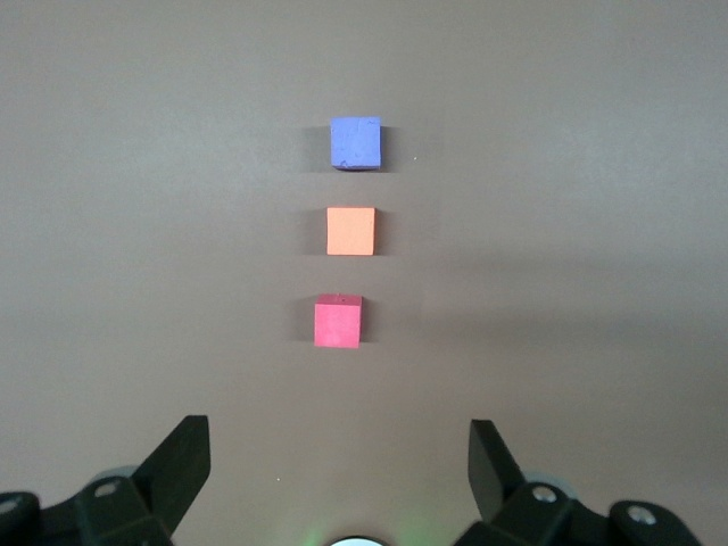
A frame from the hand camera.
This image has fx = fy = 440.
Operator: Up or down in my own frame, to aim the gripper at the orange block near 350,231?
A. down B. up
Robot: B.
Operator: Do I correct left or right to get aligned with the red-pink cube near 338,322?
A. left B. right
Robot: A.
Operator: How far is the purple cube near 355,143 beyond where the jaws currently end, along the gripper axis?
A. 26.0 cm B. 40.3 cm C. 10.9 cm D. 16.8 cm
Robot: B.
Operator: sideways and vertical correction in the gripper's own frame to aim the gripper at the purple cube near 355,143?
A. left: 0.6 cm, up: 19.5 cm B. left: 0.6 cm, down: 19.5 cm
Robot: A.
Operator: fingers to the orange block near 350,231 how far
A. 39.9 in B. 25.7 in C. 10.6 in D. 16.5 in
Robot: D.
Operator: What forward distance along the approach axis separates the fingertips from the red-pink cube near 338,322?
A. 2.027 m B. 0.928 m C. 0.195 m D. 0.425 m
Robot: D.
